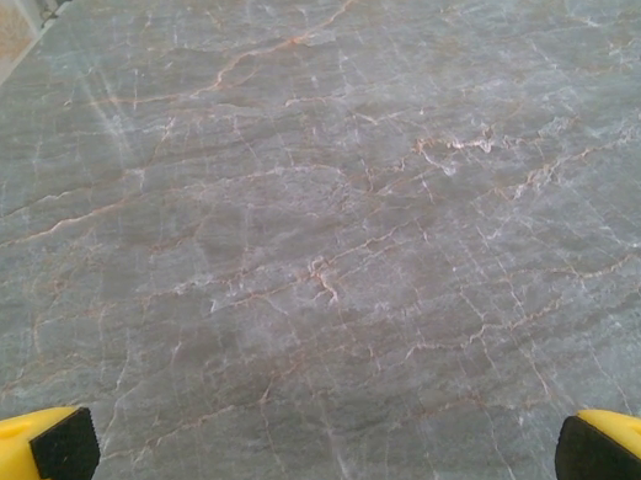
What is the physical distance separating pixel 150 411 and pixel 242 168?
125 mm

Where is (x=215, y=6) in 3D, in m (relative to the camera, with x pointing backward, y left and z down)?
(-0.360, 0.077, -0.172)

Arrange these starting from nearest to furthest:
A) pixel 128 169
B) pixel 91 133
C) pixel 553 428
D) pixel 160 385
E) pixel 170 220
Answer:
pixel 553 428
pixel 160 385
pixel 170 220
pixel 128 169
pixel 91 133

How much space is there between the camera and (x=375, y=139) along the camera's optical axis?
0.820ft

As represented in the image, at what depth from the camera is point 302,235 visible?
214 millimetres

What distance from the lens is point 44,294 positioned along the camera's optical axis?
207 mm

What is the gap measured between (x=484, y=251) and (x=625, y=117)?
118 millimetres

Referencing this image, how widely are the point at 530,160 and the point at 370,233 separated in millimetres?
88

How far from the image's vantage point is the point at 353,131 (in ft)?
0.839

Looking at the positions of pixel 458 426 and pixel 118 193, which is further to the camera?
pixel 118 193

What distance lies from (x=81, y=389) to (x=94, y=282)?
0.049 meters

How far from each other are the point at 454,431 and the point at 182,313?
0.366 feet

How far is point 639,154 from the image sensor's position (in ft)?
0.746

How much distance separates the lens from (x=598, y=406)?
15.7 centimetres

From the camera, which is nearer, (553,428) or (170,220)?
(553,428)

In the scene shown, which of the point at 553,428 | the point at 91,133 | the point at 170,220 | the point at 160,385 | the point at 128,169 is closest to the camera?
the point at 553,428

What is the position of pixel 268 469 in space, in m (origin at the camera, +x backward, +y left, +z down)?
(-0.154, 0.017, 0.074)

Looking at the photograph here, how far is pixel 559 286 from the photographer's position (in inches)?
7.36

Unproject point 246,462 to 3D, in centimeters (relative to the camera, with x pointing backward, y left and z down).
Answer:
(-15.6, 2.4, 7.3)

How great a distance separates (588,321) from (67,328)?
0.203 m

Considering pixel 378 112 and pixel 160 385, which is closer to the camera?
pixel 160 385

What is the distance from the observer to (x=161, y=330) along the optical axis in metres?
0.190

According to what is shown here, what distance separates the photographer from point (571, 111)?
251 millimetres
